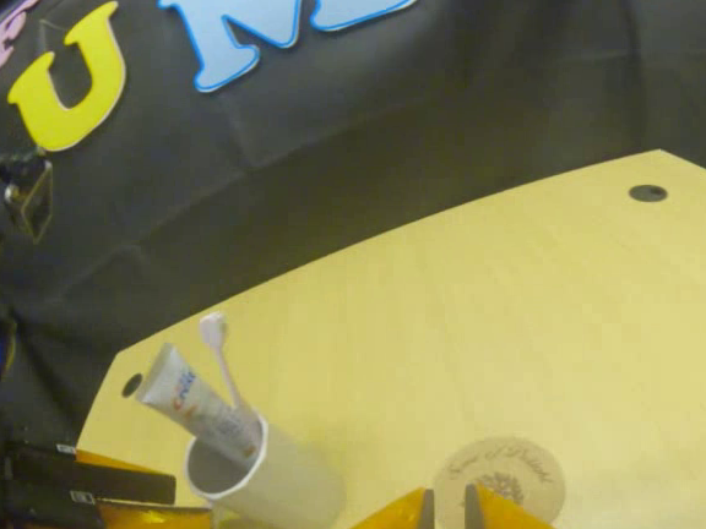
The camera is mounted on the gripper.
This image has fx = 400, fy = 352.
Which one is less deep in the scene, the point at [682, 147] or the point at [183, 451]? Tell me briefly.
Answer:
The point at [183, 451].
depth from camera for the point at [425, 113]
Tell me briefly.
Answer:
About 52.4 centimeters from the camera.
Which is farther away in this picture, the point at [250, 423] or the point at [457, 202]? Answer in a sentence.
Answer:
The point at [457, 202] is further.
What's the z-distance of the point at [407, 126] from the camera? Tell me briefly.
Answer:
Somewhere near 53.6 centimeters.
How far is it from the point at [183, 451] over to the point at [250, 423]? Answer in a sentence.
Answer:
They're about 25.2 centimeters apart.
Estimate how far from the lens the point at [493, 240] is. Tell me briefly.
Answer:
Roughly 46.7 centimeters.
